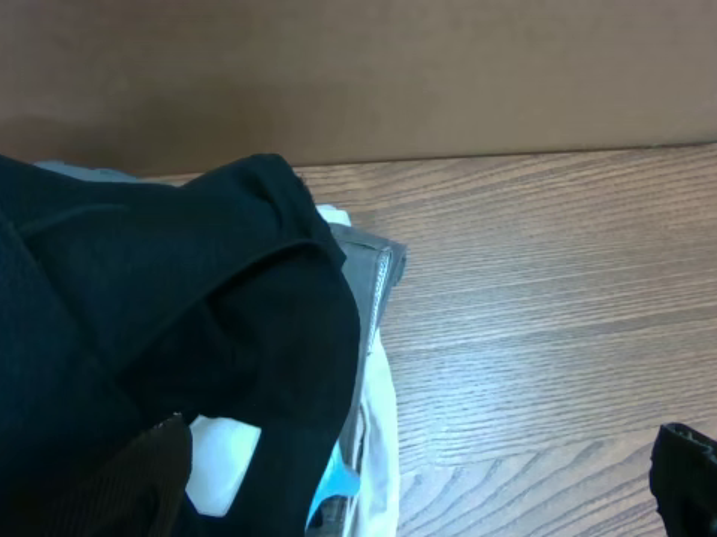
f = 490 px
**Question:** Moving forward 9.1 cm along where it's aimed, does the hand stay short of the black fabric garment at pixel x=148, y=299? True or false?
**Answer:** false

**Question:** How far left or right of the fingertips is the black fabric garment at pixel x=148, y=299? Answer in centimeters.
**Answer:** 8.9 left

